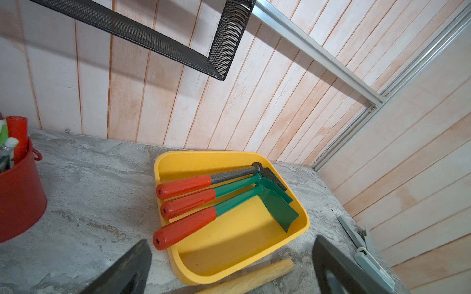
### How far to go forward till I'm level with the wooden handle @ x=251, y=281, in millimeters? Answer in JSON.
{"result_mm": 107}

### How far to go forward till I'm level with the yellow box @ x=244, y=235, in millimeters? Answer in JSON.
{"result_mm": 193}

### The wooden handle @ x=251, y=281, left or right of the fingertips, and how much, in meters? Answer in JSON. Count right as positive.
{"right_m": 0.037}

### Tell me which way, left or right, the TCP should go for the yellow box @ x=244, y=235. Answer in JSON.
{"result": "right"}

